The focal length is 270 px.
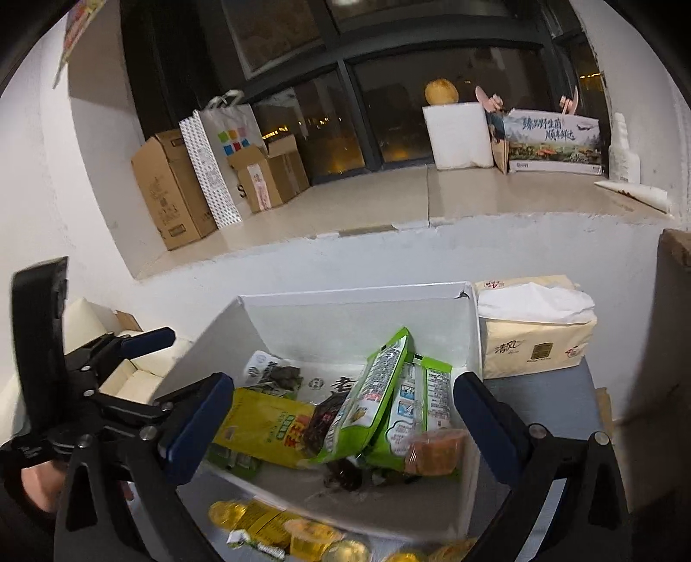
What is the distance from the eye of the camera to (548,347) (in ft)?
0.686

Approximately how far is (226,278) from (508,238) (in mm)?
539

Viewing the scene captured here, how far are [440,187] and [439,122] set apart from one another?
23.1cm

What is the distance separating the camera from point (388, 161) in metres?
0.820

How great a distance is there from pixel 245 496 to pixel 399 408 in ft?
0.633

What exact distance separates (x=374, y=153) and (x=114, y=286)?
1.145 metres

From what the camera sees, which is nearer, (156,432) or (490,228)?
(156,432)

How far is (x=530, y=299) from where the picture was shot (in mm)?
202

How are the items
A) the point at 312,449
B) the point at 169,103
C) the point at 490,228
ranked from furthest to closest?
the point at 169,103 > the point at 490,228 > the point at 312,449

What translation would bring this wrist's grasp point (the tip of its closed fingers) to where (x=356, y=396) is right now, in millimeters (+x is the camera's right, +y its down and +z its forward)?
(13, 55, 110)

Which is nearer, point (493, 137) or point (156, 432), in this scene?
point (156, 432)

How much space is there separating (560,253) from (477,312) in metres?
0.260

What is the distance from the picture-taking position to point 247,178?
729 mm

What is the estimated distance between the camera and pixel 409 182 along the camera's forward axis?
1.888ft

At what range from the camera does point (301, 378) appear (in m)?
0.329

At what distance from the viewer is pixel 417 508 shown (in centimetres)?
16.8

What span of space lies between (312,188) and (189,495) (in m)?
0.898

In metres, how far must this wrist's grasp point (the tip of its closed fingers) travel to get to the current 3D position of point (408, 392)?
0.136

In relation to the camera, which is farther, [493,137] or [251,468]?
[493,137]

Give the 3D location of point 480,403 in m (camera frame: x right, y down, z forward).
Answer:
(0.050, 0.037, 0.080)

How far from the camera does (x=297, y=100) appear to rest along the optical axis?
753 millimetres

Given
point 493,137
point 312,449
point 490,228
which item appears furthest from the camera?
point 493,137

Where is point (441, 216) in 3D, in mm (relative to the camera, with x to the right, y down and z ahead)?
(145, -119, 351)

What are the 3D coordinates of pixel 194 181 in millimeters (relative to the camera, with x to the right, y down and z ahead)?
(-468, -374, 694)

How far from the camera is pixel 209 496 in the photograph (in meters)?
0.217

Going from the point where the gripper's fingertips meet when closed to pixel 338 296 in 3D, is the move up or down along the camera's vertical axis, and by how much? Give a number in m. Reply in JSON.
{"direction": "up", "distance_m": 0.039}

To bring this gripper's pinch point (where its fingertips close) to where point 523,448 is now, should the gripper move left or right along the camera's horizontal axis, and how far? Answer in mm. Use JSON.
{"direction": "right", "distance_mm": 53}
